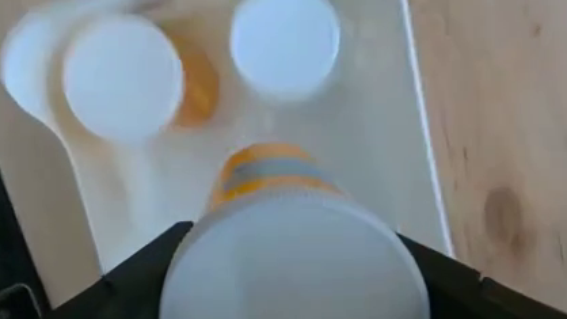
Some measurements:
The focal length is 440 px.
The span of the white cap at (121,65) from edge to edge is 0.044 m.
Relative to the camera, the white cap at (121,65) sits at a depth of 0.157 m.
